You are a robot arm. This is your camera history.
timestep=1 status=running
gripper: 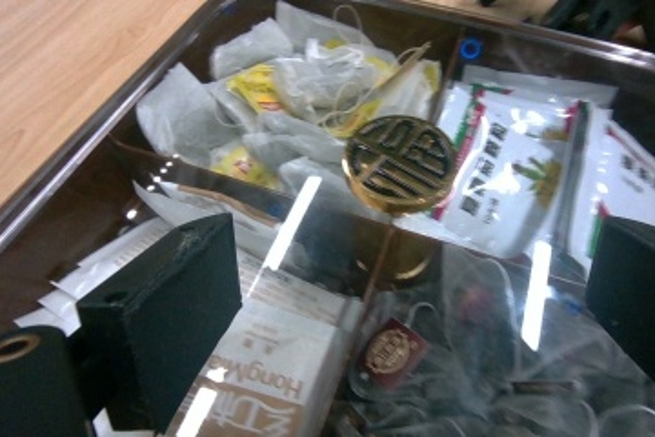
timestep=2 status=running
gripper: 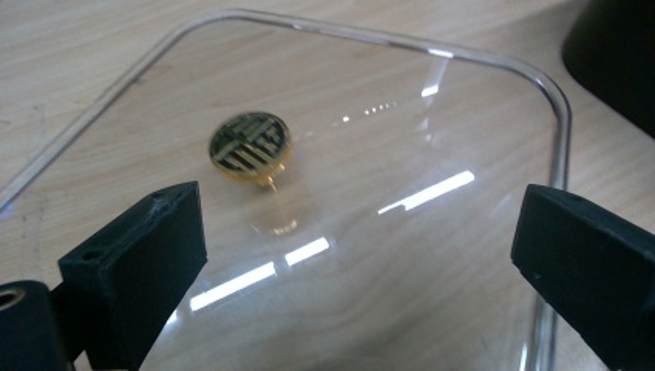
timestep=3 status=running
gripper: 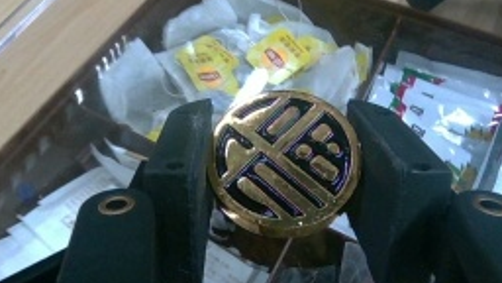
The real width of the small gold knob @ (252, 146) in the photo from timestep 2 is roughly 32 mm.
